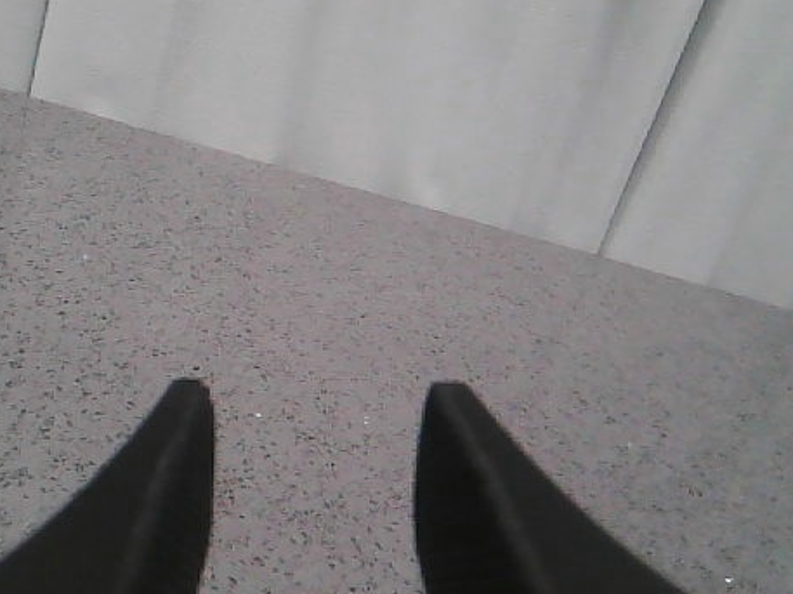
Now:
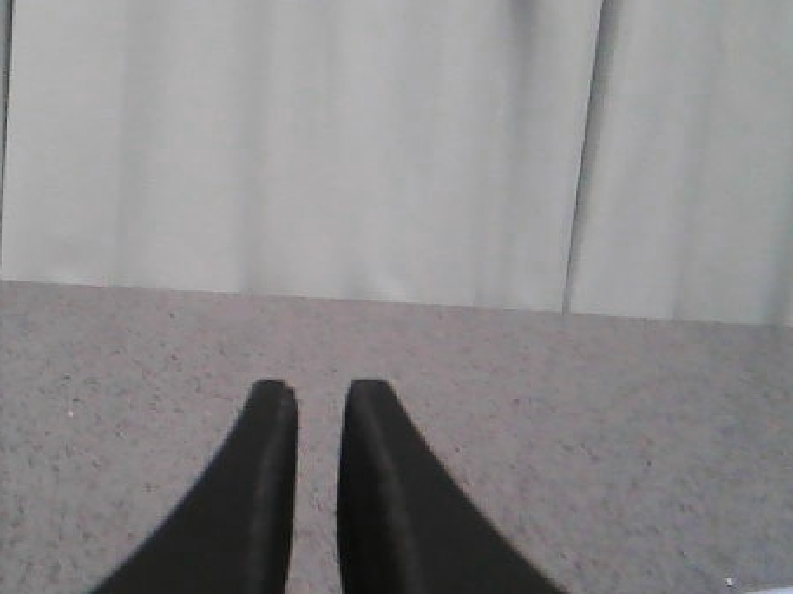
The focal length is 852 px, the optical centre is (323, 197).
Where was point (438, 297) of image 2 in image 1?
[474, 212]
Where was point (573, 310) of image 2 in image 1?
[609, 254]
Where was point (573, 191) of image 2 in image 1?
[645, 134]
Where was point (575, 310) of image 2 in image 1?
[611, 255]
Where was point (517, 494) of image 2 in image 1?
[527, 440]
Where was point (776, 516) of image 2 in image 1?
[783, 519]
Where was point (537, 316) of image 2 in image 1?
[571, 254]
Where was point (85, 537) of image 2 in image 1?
[83, 395]
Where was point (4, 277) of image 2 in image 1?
[36, 94]
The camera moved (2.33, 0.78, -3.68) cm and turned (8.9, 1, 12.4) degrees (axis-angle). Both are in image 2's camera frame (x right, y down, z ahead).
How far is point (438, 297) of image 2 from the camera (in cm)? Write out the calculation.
Match in image 1: (474, 212)
Lens distortion: small
With the camera's turn undone = (474, 212) rotated by (-8.9, -1, -12.4) degrees = (475, 313)
Parallax in x = 475 − 438 = 37 px
Pixels from centre = 475 − 323 = 152 px
Depth = (focal length × move right − pixels from centre × move ahead) ÷ parallax = (852 × 2.33 − 152 × (-3.68)) ÷ 37 = (1985.16 − (-559.36)) ÷ 37 = 2544.52 ÷ 37 = 68.8 cm
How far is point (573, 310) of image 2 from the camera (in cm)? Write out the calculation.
Match in image 1: (609, 254)
Lens distortion: small
With the camera's turn undone = (609, 254) rotated by (-8.9, -1, -12.4) degrees = (617, 325)
Parallax in x = 617 − 573 = 44 px
Pixels from centre = 617 − 323 = 294 px
Depth = (focal length × move right − pixels from centre × move ahead) ÷ parallax = (852 × 2.33 − 294 × (-3.68)) ÷ 44 = (1985.16 − (-1081.92)) ÷ 44 = 3067.08 ÷ 44 = 69.7 cm
